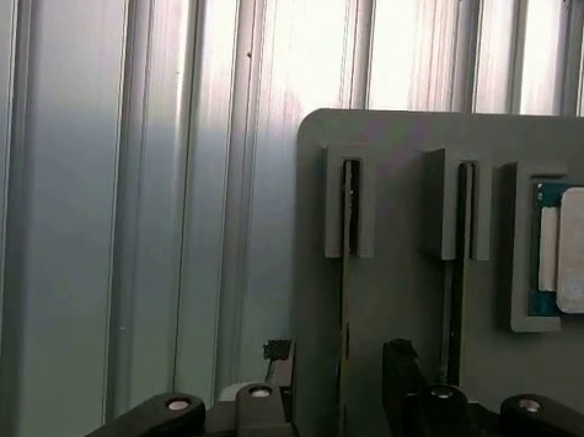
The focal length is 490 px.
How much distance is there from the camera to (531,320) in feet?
0.531

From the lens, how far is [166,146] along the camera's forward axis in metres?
0.175

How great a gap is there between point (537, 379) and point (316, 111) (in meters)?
0.126

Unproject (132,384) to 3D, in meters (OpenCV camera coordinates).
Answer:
(-0.058, 0.061, 0.179)

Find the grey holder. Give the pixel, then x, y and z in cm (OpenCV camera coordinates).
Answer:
[398,273], at (3.8, 1.9, 17.2)

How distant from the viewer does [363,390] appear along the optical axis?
174 millimetres

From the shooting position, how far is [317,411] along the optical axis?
175 mm

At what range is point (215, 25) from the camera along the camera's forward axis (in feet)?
0.568

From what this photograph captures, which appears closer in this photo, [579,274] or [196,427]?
[196,427]

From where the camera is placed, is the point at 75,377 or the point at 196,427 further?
the point at 75,377

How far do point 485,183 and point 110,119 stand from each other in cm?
13.0

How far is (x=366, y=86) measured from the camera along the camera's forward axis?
17.4cm

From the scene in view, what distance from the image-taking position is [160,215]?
17.6 cm

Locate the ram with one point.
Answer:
(344,273)

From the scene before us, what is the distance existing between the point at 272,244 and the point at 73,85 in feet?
0.301

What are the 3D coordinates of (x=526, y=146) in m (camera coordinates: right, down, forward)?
(0.084, -0.026, 0.169)

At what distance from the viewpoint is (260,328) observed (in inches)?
6.99

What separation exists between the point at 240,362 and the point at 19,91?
0.127m
